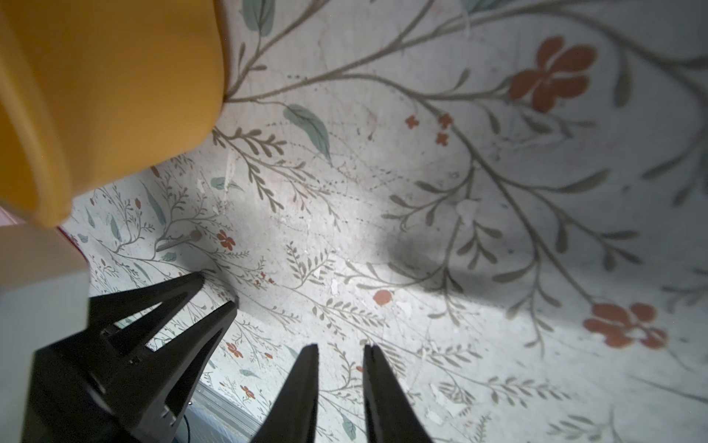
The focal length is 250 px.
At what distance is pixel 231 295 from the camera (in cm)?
18.3

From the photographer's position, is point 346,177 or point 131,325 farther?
point 131,325

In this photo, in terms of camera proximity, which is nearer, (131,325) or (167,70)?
(167,70)

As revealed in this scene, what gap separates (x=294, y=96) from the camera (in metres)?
0.094

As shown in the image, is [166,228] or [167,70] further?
[166,228]

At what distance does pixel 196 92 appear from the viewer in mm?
87

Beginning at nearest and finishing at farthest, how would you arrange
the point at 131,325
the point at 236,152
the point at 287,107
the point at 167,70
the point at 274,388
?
the point at 167,70 < the point at 287,107 < the point at 236,152 < the point at 131,325 < the point at 274,388

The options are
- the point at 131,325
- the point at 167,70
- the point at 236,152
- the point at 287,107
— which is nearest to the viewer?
the point at 167,70

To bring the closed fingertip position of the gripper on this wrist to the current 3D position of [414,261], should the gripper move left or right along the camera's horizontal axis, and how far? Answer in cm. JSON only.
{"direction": "right", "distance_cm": 2.8}

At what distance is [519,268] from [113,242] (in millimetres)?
329

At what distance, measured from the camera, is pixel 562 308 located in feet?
0.274

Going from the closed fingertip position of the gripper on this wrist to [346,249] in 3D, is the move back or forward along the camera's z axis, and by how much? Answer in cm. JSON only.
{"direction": "forward", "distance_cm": 2.0}

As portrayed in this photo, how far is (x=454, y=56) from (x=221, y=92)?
0.085 meters

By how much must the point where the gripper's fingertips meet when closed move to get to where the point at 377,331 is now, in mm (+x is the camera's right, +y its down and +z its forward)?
(17, 5, 34)

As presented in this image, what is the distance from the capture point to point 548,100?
0.064 metres

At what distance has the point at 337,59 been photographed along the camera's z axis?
0.269 feet

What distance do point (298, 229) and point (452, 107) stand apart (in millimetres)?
82

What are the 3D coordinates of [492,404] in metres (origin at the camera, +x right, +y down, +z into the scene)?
(0.069, 0.082, 0.116)

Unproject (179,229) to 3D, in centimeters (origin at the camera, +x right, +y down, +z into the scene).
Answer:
(-11.7, 0.8, 17.6)

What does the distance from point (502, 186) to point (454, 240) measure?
23mm

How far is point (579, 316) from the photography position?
0.270 feet

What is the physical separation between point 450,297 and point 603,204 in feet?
0.181

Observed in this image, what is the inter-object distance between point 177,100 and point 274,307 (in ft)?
0.405

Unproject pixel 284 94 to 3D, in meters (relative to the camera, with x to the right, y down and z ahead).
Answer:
(-0.023, -0.044, 0.096)

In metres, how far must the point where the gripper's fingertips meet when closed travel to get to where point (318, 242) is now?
0.049

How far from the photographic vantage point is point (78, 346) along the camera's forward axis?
13.1 centimetres

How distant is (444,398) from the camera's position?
0.128m
